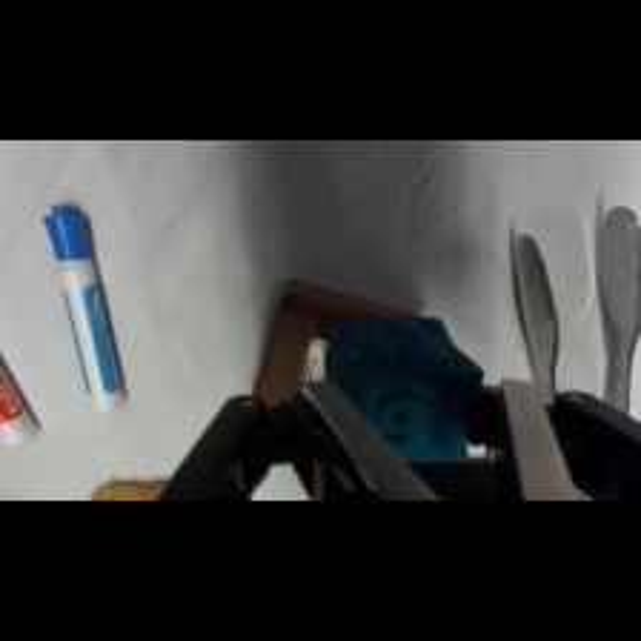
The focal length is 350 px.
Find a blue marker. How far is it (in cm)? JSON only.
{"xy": [81, 316], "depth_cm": 19.7}
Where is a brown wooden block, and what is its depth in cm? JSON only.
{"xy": [293, 333], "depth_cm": 17.8}
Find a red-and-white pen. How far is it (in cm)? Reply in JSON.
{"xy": [12, 404], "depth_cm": 21.9}
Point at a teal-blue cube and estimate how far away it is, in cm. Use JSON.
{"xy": [407, 379], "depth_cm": 11.6}
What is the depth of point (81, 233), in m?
0.191
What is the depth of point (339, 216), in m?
0.199
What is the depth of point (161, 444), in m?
0.241
